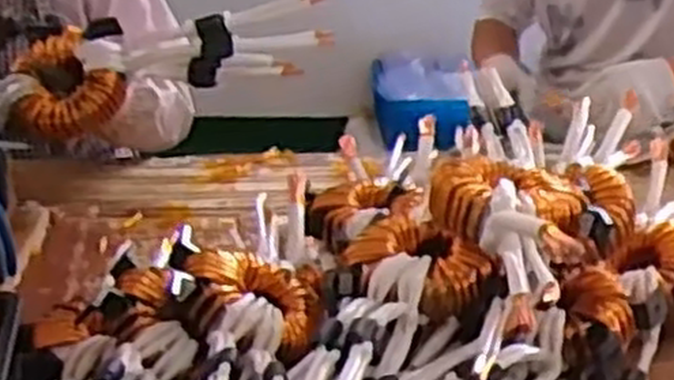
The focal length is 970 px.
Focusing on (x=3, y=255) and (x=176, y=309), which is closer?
(x=176, y=309)

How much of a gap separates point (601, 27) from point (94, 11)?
75.3 centimetres

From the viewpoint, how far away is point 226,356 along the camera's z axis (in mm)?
661

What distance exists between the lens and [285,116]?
9.590 feet

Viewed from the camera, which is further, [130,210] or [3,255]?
[130,210]

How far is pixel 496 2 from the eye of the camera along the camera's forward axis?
1.615 meters

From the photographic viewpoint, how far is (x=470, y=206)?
735 millimetres

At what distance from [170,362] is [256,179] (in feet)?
1.625

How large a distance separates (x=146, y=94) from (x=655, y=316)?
703 millimetres

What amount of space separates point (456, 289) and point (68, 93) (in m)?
0.508

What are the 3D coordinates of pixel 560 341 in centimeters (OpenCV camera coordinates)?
(17.7, 12.0, 75.0)

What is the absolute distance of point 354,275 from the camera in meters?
0.769

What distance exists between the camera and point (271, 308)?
76.3 centimetres

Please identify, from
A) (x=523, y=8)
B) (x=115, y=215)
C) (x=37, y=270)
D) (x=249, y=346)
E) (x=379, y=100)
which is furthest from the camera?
(x=379, y=100)

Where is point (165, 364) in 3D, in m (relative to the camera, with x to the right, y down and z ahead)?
(-0.128, 0.131, 0.739)

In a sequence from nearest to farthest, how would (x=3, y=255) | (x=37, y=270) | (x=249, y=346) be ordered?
(x=249, y=346), (x=3, y=255), (x=37, y=270)

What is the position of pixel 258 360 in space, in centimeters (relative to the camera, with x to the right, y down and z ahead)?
(-5.8, 12.6, 72.1)

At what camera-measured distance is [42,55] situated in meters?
1.037

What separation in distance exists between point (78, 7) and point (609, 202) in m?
0.751

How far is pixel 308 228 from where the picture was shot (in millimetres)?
934

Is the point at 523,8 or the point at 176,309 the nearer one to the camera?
the point at 176,309

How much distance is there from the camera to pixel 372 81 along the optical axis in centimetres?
289.2

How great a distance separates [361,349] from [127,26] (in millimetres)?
758
